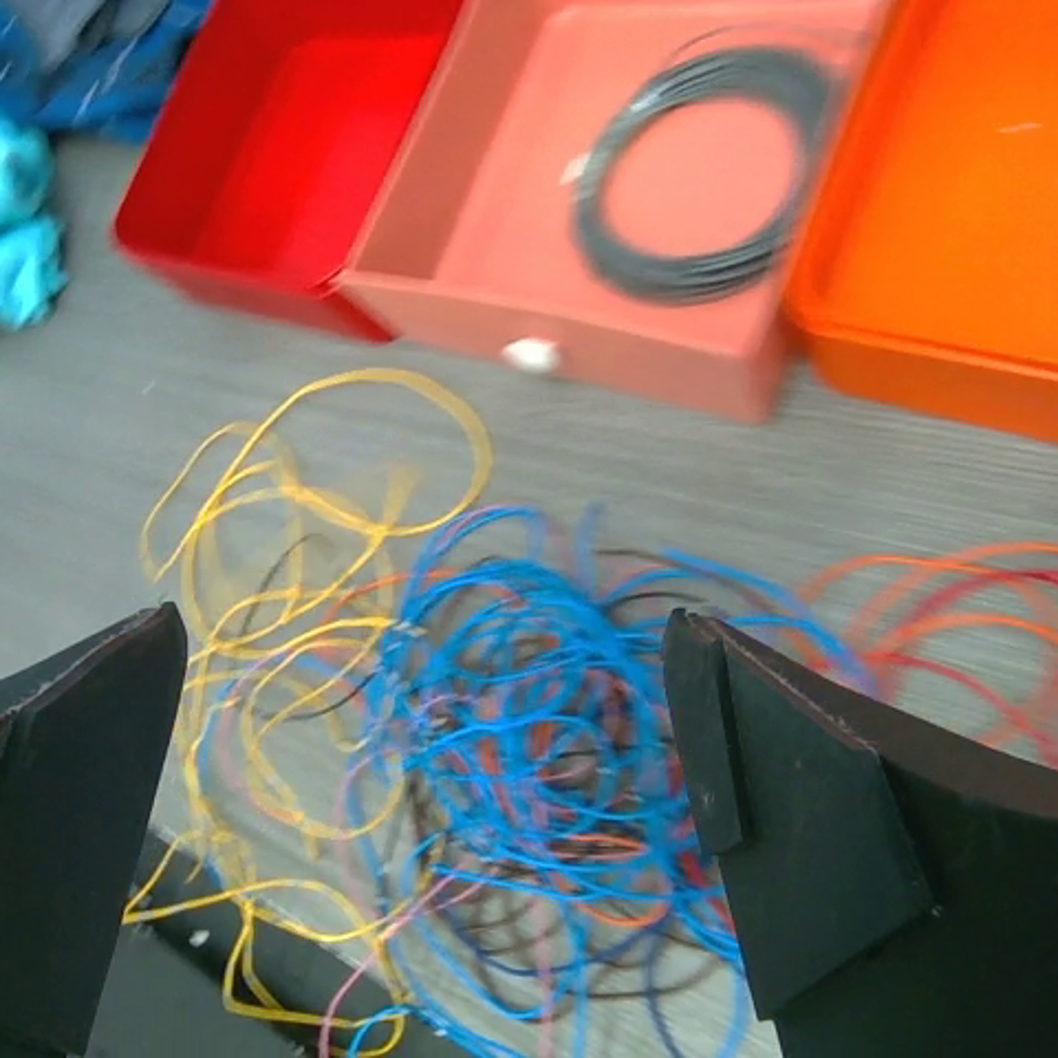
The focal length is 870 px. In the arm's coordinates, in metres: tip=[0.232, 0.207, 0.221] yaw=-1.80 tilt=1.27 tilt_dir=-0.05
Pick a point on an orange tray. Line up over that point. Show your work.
Orange tray: pixel (962, 287)
Spot straight below the gripper: (701, 745)
Gap right in the picture ~ 0.112 m
Gap up in the picture ~ 0.157 m
Picture right, in the arm's axes = (cos(yaw), sin(yaw)) = (cos(-1.80), sin(-1.80)) = (-0.227, -0.974)
Picture up, in the arm's axes = (-sin(yaw), cos(yaw)) = (0.974, -0.227)
Move = gap right * picture right + gap up * picture up = 0.112 * (-0.227, -0.974) + 0.157 * (0.974, -0.227) = (0.127, -0.145) m
Target = tip + move = (0.232, 0.207) + (0.127, -0.145) = (0.359, 0.062) m
Distance to move = sqrt(0.127**2 + (-0.145)**2) = 0.193 m
Lined up to begin with (within 0.02 m)? 0.193 >= 0.02, so no
